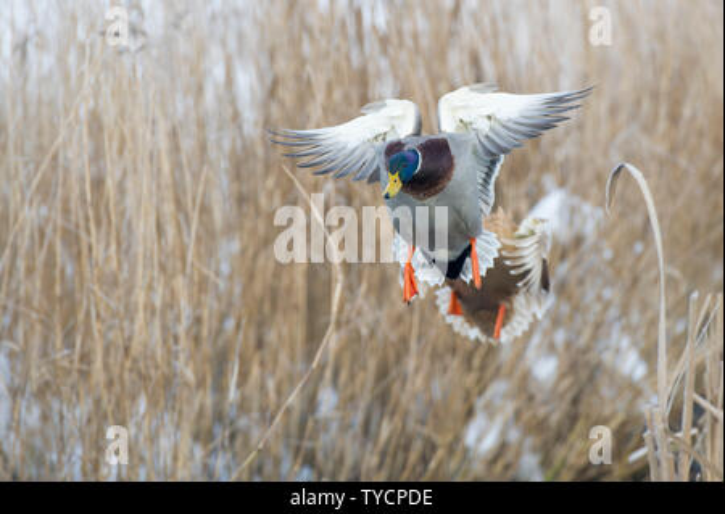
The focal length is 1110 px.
<question>distance camera the mallard duck near <435, 171>
A. 3.6 ft B. 7.6 ft</question>
<answer>B.</answer>
